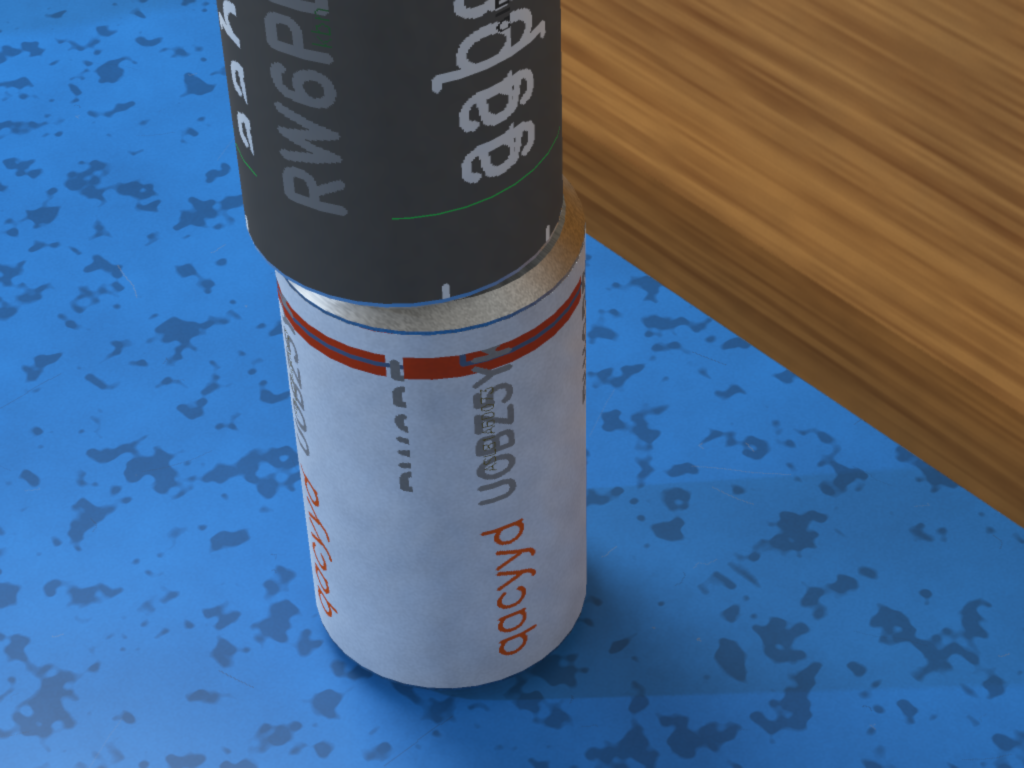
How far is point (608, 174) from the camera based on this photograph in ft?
2.48

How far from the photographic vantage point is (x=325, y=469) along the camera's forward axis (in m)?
0.52

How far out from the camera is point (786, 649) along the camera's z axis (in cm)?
56.4

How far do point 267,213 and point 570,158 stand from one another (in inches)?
12.31

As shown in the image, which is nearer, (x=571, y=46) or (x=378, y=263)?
(x=378, y=263)

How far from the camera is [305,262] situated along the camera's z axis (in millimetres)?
466

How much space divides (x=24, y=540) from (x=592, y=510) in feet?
0.47

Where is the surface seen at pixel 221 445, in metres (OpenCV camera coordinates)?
(-0.076, 0.016, 0.618)

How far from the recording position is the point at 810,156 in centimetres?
67.4

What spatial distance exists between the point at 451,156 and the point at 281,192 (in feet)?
0.12

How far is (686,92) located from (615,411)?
4.94 inches

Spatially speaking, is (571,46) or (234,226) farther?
(571,46)

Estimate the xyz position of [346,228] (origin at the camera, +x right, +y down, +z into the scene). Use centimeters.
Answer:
(-3.2, -3.0, 45.4)

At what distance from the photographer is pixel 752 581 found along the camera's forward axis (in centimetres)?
58.0

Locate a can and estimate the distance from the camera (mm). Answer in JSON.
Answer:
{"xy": [447, 469], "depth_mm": 501}

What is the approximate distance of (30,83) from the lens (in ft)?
2.41

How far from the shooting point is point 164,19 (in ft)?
2.49

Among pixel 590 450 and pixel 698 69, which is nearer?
pixel 590 450
